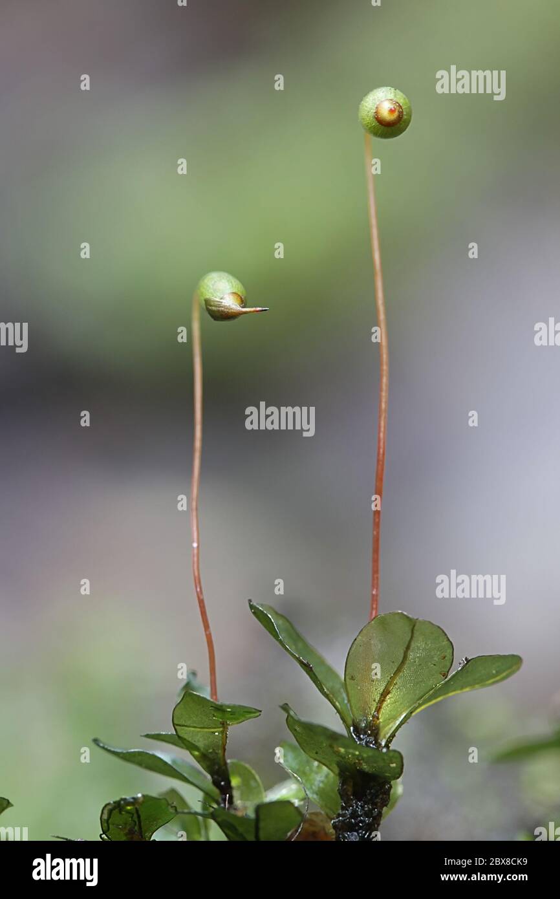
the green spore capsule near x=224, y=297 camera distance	2.1 inches
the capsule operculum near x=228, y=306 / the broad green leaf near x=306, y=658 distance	0.6 inches
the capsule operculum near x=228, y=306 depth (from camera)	2.1 inches
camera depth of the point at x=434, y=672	1.9 inches
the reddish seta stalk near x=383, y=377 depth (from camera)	2.2 inches
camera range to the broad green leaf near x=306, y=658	2.0 inches
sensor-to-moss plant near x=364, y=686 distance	2.0 inches
